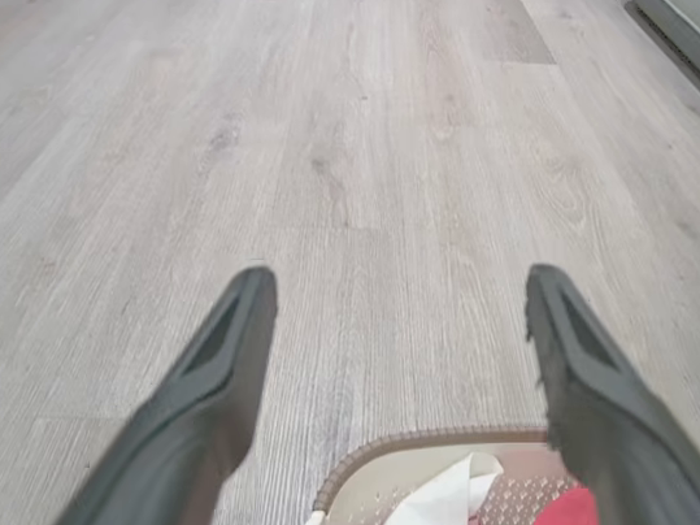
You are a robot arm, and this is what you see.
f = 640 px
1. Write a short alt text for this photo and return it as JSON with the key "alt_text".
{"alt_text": "Two dark gripper fingers above a pale wood-look floor, with part of a beige basket holding white and red items at the bottom edge."}
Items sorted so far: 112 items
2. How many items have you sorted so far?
112 items
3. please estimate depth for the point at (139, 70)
1252 mm
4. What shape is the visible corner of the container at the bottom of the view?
Its visible corner is rounded.
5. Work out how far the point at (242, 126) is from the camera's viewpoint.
1099 mm
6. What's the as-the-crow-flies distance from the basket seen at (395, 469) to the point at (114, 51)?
1149 mm
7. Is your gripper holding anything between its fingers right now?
No, my fingers are open with nothing held between them.
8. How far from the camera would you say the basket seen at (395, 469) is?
466 mm
